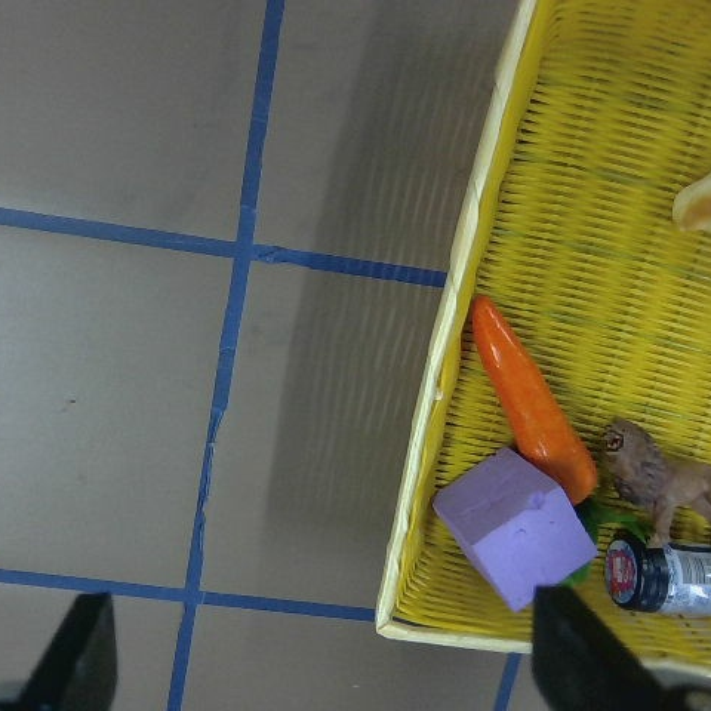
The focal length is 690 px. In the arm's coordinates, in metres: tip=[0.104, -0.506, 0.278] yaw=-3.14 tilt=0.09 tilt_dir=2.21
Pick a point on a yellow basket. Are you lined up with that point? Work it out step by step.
Yellow basket: pixel (615, 107)
Where the gripper would land: (266, 372)
Error right in the picture ≈ 0.205 m
Error up in the picture ≈ 0.155 m
Picture right, in the arm's axes = (cos(yaw), sin(yaw)) = (cos(-3.14), sin(-3.14)) = (-1.000, -0.002)
Picture up, in the arm's axes = (-sin(yaw), cos(yaw)) = (0.002, -1.000)
Move = error right * picture right + error up * picture up = 0.205 * (-1.000, -0.002) + 0.155 * (0.002, -1.000) = (-0.205, -0.155) m
New position = tip + move = (0.104, -0.506) + (-0.205, -0.155) = (-0.101, -0.661) m
Length of the move = sqrt((-0.205)^2 + (-0.155)^2) = 0.257 m
Lined up (within 0.02 m)? 0.257 >= 0.02, so no
